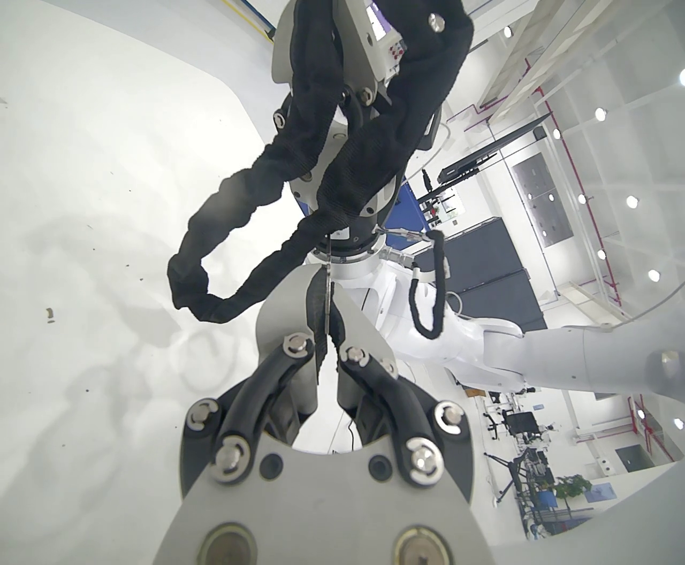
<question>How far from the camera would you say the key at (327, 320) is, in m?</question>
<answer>0.118 m</answer>
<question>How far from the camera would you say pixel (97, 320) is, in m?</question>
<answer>0.203 m</answer>
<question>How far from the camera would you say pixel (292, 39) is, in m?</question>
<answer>0.109 m</answer>
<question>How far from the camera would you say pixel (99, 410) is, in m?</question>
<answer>0.181 m</answer>
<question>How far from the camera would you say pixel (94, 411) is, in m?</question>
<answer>0.178 m</answer>
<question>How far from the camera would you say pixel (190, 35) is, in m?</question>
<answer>1.728 m</answer>
